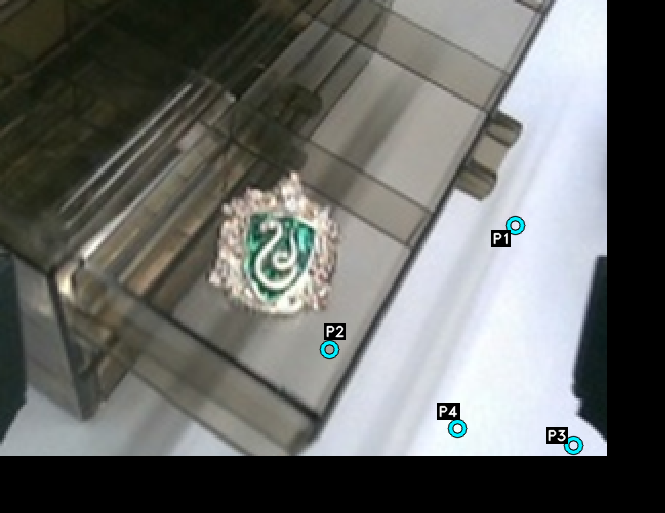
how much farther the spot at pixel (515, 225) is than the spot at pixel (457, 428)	6 centimeters.
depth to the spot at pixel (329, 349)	25 centimeters.
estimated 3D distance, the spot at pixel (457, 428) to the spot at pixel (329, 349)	6 centimeters.
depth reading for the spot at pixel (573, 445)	25 centimeters.
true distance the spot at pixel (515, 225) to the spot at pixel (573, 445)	10 centimeters.
